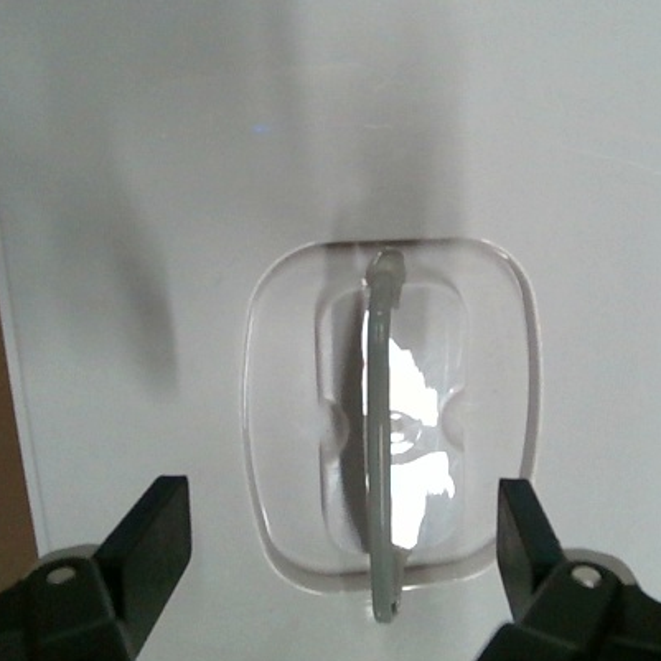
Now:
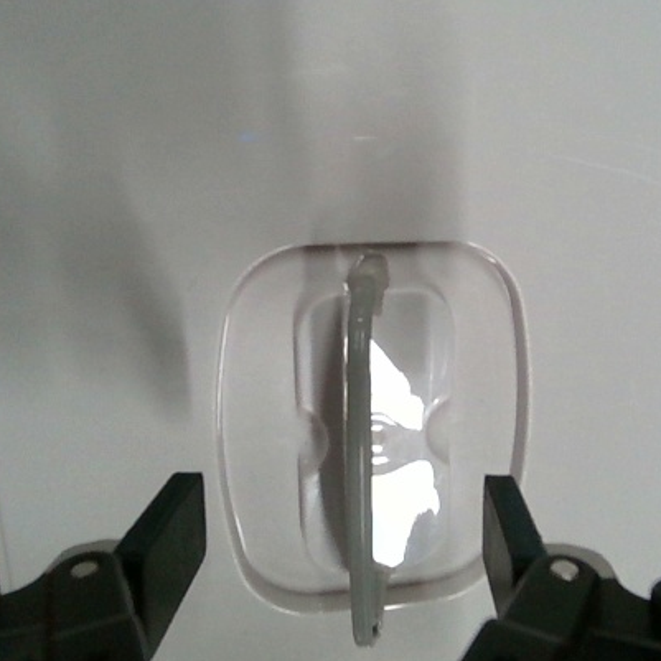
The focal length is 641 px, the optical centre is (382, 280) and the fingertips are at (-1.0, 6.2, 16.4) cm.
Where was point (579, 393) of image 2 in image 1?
[588, 384]
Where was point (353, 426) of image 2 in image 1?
[372, 415]
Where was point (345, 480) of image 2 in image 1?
[365, 468]
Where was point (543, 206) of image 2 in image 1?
[553, 204]
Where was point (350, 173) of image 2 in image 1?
[367, 174]
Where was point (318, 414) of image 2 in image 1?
[339, 404]
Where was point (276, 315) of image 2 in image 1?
[298, 309]
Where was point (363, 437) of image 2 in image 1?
[382, 427]
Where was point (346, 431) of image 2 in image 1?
[366, 420]
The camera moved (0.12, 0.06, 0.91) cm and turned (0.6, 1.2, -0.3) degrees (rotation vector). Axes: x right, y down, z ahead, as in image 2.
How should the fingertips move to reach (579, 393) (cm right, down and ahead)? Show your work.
In image 1: (588, 384)
Lens distortion: small
With the camera's turn undone = (588, 384) rotated by (-0.6, -1.2, 0.3) degrees = (573, 391)
Disparity in x = 573 − 579 = -6 px, too small to triangulate
Estimated depth ≈ 21.1 cm
Right of the camera = (x − centre x) × depth / focal length = (579 − 382) × 21.1 / 641 = 6.5 cm
Down from the camera = (y − centre y) × depth / focal length = (393 − 280) × 21.1 / 641 = 3.7 cm
Offset = (right, down, depth) − fingertips = (6.5, 3.7, 21.1) − (-1.0, 6.2, 16.4) = (7.5, -2.5, 4.7) cm
Would closing now pinch that exact spot? no
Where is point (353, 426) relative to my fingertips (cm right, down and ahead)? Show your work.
In image 1: (372, 415)
Lens distortion: small
With the camera's turn undone = (372, 415) rotated by (-0.6, -1.2, 0.3) degrees = (358, 422)
Disparity in x = 358 − 353 = 5 px, too small to triangulate
Estimated depth ≈ 18.9 cm
Right of the camera = (x − centre x) × depth / focal length = (353 − 382) × 18.9 / 641 = -0.9 cm
Down from the camera = (y − centre y) × depth / focal length = (426 − 280) × 18.9 / 641 = 4.3 cm
Offset = (right, down, depth) − fingertips = (-0.9, 4.3, 18.9) − (-1.0, 6.2, 16.4) = (0.1, -1.9, 2.5) cm
Would closing now pinch that exact spot? no
